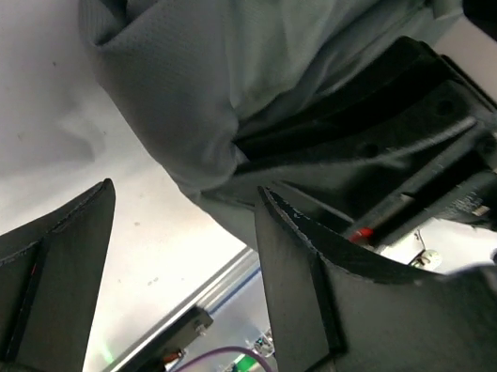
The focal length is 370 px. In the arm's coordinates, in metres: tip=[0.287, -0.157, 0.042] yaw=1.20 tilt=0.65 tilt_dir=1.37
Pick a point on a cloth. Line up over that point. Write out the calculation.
Cloth: at (222, 24)
Spot straight below the gripper: (138, 141)
Error right in the image ~ 0.021 m
Error up in the image ~ 0.063 m
Image right, in the arm's axes = (cos(yaw), sin(yaw)) = (cos(1.20), sin(1.20)) = (0.362, 0.932)
Image up, in the arm's axes = (-sin(yaw), cos(yaw)) = (-0.932, 0.362)
Move = error right * image right + error up * image up = 0.021 * (0.362, 0.932) + 0.063 * (-0.932, 0.362) = (-0.051, 0.042) m
New position = tip + move = (0.287, -0.157) + (-0.051, 0.042) = (0.236, -0.115) m
Distance to move = sqrt((-0.051)**2 + 0.042**2) = 0.066 m
Lined up before moving (within 0.02 m)? 0.066 >= 0.02, so no
